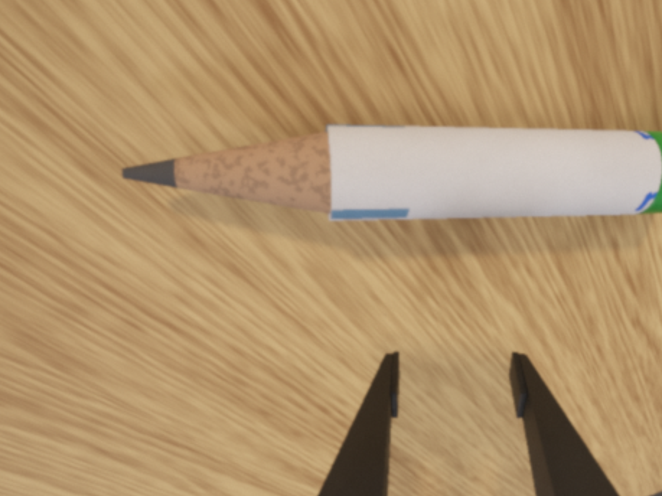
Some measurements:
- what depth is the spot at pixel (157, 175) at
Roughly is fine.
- 10 cm
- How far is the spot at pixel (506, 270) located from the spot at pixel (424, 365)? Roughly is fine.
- 5 cm
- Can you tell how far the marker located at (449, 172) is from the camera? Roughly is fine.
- 10 cm
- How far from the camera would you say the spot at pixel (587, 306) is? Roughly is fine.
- 15 cm
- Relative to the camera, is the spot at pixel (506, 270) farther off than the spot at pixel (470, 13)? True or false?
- true
